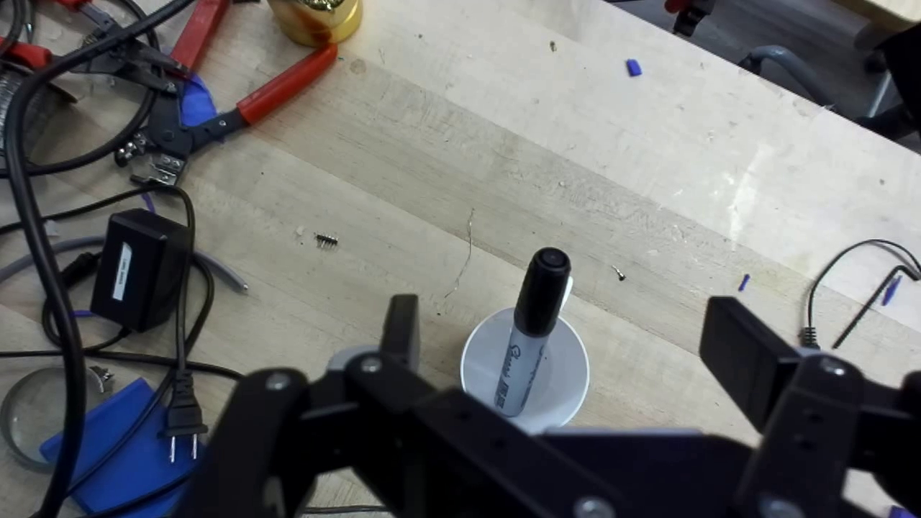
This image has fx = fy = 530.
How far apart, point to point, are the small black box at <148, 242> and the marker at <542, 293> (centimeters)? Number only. 24.1
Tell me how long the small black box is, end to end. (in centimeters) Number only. 7.3
